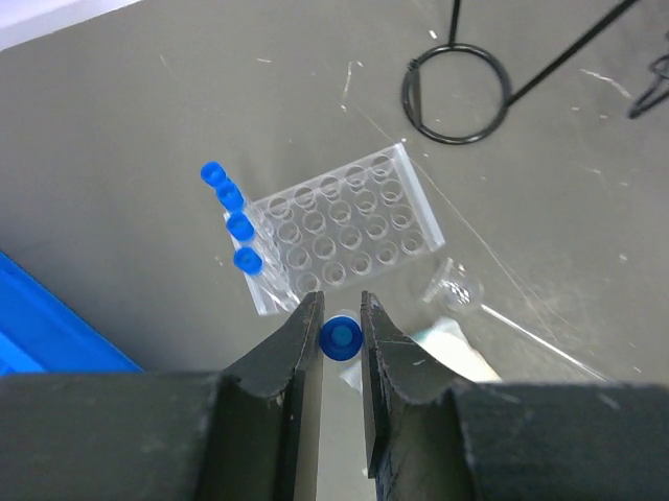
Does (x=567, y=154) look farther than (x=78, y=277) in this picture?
No

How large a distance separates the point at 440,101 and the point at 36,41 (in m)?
0.354

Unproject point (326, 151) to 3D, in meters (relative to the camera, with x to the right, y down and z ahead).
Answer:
(-0.010, -0.077, 0.317)

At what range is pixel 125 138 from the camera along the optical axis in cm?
33.5

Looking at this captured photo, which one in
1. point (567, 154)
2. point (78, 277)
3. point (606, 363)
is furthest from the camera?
point (78, 277)

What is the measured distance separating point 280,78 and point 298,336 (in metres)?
0.281

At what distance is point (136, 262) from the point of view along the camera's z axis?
1.052ft

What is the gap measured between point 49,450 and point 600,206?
0.341 metres

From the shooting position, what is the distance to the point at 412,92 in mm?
317

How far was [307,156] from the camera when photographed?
31.9cm

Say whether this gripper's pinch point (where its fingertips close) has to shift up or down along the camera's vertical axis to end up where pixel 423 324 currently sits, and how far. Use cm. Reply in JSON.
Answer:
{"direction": "down", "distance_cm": 3.4}

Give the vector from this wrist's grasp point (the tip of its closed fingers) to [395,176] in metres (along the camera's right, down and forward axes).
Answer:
(0.037, -0.070, 0.129)

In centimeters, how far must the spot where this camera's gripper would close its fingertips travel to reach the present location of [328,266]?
14.3

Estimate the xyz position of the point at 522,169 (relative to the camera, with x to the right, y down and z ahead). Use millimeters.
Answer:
(136, -61, 302)

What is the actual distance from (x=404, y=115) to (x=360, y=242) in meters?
0.108

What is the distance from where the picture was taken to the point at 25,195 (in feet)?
1.106

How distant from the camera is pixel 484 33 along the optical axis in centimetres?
31.8

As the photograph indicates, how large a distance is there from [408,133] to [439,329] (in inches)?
5.92

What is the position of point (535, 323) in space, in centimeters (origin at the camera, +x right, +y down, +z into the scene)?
(13.9, 5.1, 28.8)

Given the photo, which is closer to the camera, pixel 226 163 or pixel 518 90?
pixel 518 90

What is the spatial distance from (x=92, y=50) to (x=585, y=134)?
16.11 inches

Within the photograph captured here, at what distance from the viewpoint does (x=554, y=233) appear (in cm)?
29.5

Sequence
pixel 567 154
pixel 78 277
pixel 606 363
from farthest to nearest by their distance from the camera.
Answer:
pixel 78 277
pixel 567 154
pixel 606 363

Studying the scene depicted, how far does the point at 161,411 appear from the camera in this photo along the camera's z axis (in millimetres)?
32

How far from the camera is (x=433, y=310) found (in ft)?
0.968

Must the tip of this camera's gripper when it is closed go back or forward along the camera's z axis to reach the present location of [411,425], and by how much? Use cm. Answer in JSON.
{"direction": "back", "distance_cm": 10.2}
